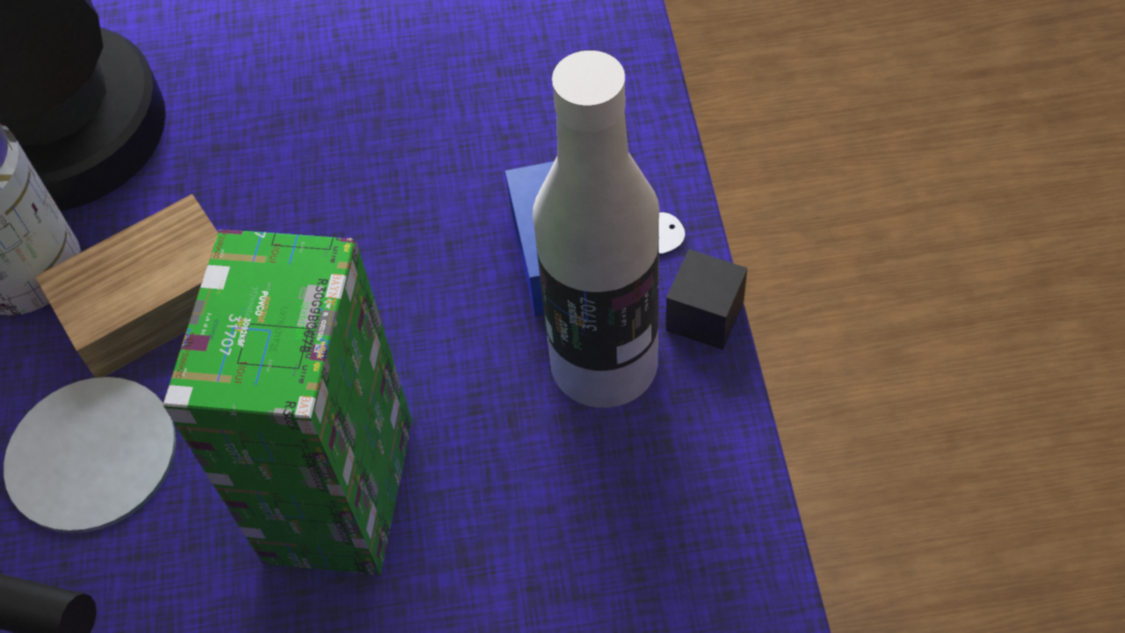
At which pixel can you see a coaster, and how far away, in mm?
[90,454], 740 mm

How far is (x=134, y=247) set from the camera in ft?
2.553

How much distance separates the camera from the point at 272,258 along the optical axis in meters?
0.597

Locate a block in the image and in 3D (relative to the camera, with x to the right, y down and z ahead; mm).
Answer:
(133, 287), at (-241, -17, 763)

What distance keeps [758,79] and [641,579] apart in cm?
151.9

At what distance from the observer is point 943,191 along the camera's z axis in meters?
1.967

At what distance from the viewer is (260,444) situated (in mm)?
581

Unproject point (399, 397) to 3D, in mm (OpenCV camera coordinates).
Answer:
(-85, 42, 709)

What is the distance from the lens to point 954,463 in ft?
5.698

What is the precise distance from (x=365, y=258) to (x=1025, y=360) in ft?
4.092

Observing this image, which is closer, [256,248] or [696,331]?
[256,248]

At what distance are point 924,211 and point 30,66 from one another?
1447 mm

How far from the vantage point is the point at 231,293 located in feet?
1.929

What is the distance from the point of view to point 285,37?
90.6 cm

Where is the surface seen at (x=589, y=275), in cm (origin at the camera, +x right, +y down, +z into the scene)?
(1.3, -1.9, 63.5)

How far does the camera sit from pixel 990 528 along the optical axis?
168.7 cm

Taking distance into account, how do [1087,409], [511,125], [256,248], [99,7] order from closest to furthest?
[256,248] → [511,125] → [99,7] → [1087,409]
